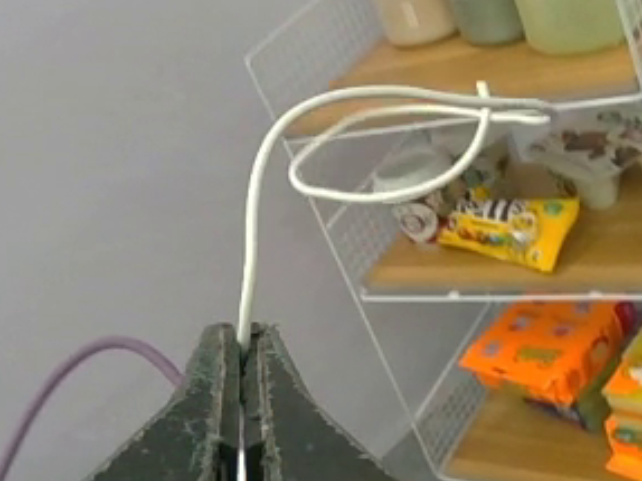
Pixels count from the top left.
* **the small packet located at x=517, y=231 span across (inches):** 1.9
